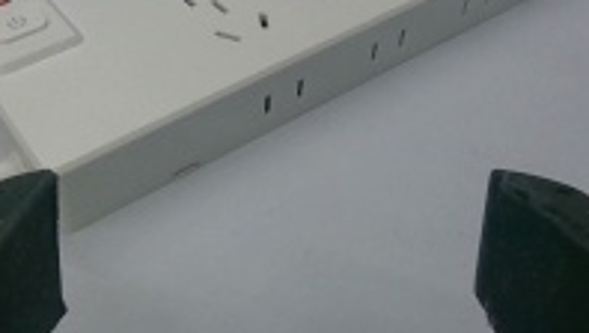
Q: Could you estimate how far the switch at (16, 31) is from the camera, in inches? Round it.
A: I'd estimate 7 inches.
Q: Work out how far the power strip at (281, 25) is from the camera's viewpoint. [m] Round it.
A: Its depth is about 0.20 meters.
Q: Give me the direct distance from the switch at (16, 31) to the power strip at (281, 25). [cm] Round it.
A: That's roughly 8 centimeters.
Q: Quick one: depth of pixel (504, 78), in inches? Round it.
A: 9 inches or so.
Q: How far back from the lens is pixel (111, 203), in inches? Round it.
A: The depth is 7 inches.
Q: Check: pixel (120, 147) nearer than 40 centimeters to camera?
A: Yes.
